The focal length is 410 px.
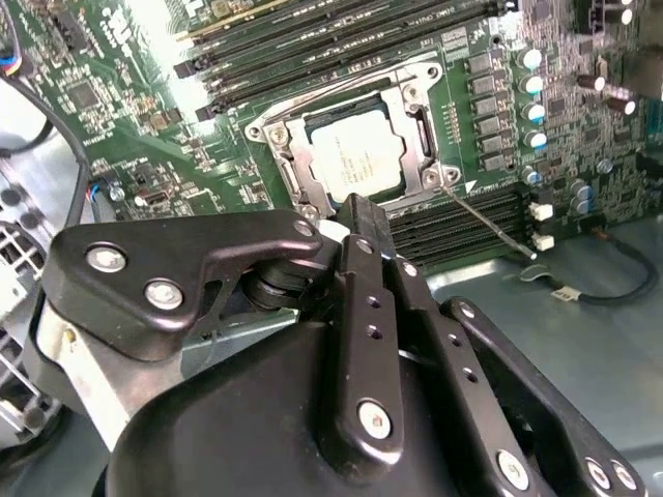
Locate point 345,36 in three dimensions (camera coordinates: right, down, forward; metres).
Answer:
(0.007, -0.097, 0.189)

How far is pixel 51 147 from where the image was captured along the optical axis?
230mm

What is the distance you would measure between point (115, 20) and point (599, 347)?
0.881 feet

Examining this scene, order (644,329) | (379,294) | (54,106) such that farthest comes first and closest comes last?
(54,106) → (644,329) → (379,294)

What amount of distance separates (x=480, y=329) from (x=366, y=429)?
5.9cm

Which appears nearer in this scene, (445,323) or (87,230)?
(87,230)

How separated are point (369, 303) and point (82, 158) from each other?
7.28 inches

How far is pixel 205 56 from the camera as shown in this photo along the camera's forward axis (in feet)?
0.627

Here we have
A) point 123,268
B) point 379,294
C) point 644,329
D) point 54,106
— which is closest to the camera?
point 123,268

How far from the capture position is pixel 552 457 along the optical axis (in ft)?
0.270

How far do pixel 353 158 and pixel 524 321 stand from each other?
0.403 feet

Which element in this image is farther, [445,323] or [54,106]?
[54,106]

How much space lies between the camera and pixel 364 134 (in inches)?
8.14

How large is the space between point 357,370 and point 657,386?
16.1 cm

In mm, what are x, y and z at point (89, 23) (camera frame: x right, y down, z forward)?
(-111, -103, 188)

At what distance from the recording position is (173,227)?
88 millimetres

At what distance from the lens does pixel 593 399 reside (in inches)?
6.64

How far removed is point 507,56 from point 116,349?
0.678 feet

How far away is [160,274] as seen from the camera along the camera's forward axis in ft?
0.245

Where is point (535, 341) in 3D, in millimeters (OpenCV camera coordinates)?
(101, 47, 201)

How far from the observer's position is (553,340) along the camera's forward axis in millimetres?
198

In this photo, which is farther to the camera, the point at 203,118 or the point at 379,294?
the point at 203,118

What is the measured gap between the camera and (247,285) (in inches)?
4.21
